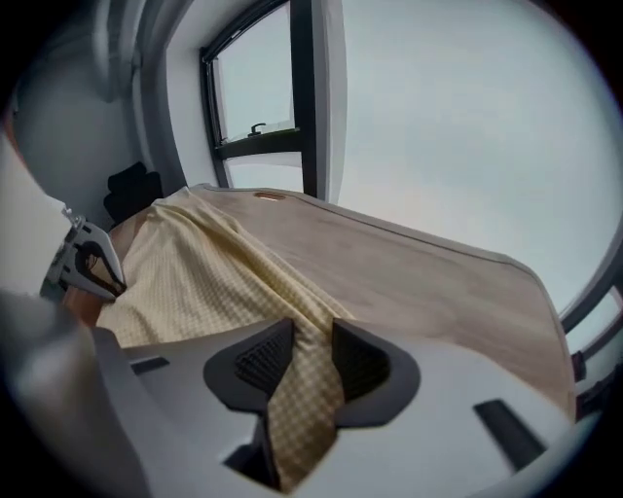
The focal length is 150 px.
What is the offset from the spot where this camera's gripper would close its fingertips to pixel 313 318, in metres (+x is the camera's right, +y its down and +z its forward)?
(0.009, 0.006, 0.006)

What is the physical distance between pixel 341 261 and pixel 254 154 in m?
0.888

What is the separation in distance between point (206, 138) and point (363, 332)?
4.640ft

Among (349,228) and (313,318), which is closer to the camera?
(313,318)

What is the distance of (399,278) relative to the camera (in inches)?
5.98

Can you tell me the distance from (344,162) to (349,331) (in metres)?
0.656

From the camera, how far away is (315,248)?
0.200 metres

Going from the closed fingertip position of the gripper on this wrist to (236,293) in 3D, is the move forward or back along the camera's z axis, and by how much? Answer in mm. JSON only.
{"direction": "forward", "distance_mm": 24}

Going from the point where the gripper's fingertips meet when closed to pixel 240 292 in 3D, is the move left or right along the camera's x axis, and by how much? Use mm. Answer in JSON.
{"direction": "left", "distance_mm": 61}

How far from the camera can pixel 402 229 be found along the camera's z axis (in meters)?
0.233

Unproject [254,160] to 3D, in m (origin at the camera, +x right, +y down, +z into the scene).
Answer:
(-0.357, -0.550, 0.821)

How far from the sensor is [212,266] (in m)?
0.152

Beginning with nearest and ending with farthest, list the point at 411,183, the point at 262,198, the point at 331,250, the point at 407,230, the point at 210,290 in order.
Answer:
the point at 210,290
the point at 331,250
the point at 407,230
the point at 262,198
the point at 411,183

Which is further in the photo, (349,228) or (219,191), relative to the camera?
(219,191)

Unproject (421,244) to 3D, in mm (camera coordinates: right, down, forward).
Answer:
(174, -3, 198)

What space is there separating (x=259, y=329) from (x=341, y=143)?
67.9 cm

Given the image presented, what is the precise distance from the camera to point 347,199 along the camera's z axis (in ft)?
2.189

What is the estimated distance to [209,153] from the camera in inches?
35.39

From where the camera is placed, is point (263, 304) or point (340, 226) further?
point (340, 226)

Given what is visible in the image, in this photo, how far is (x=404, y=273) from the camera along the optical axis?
157 millimetres

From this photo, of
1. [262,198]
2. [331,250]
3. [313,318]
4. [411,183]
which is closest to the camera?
[313,318]

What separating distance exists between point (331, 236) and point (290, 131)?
1.982 ft

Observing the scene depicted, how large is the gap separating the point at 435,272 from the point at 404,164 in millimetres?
478

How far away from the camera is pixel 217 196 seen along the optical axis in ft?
1.424

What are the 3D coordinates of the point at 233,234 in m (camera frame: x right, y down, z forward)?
(-0.109, -0.016, 0.191)

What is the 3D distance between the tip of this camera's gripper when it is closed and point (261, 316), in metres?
0.039

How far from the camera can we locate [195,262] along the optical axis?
15.7cm
